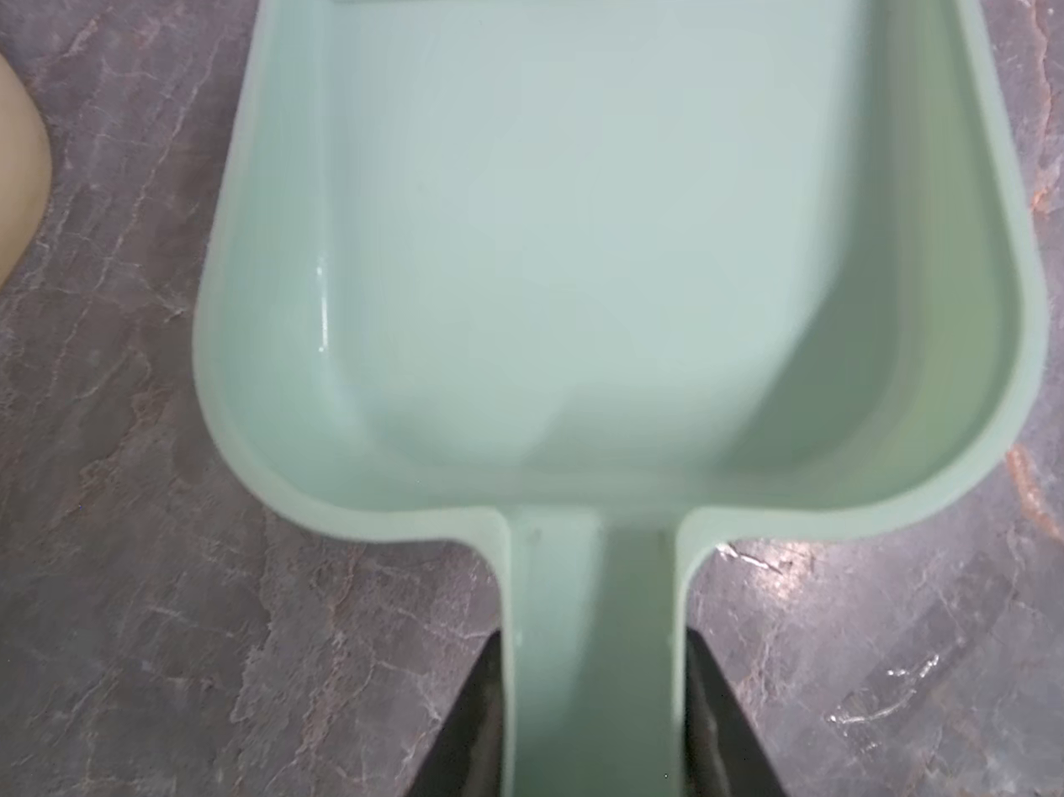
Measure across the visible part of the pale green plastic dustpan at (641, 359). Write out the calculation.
Actual size ≈ 13.3 cm
Endpoints: (199, 389), (1045, 332)
Apparent size = √((1045 - 199)² + (389 - 332)²) = 848 px
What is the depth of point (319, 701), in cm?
16.9
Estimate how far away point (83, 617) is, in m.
0.167
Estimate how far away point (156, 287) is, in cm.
17.6
